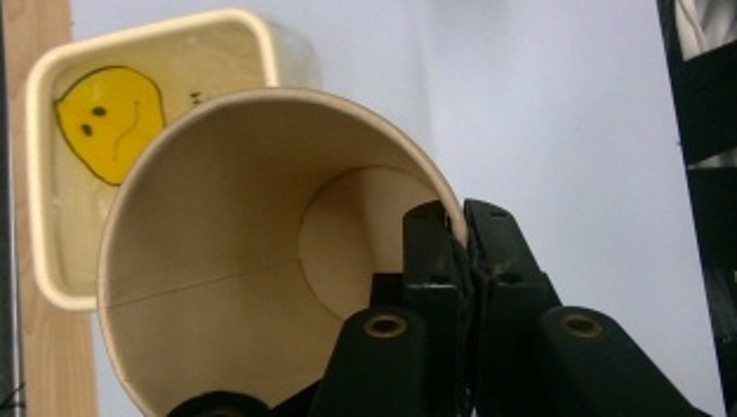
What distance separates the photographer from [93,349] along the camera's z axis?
1.596 feet

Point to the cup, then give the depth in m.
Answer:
(224,253), 0.150 m

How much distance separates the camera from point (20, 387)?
124.1 cm

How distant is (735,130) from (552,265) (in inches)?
6.16

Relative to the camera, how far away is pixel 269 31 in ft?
0.944

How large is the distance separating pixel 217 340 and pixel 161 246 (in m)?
0.031

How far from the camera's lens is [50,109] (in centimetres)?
32.7

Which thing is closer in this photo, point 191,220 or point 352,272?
point 191,220

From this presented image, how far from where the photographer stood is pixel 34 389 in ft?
1.645

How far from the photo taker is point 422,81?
1.346 ft

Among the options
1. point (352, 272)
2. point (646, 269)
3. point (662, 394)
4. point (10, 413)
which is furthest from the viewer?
point (10, 413)

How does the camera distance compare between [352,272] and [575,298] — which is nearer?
[352,272]

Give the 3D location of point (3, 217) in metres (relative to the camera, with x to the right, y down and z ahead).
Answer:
(-0.899, 0.025, 1.323)

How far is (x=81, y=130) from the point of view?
13.63 inches

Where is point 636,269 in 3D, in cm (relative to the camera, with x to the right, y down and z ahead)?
(19.4, 4.4, 35.3)

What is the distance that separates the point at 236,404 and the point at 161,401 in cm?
5.3

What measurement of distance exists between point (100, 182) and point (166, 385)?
0.280 meters

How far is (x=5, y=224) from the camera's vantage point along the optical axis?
4.325 ft

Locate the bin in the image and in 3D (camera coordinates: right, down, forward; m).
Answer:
(43, 182), at (-0.190, -0.015, 0.314)
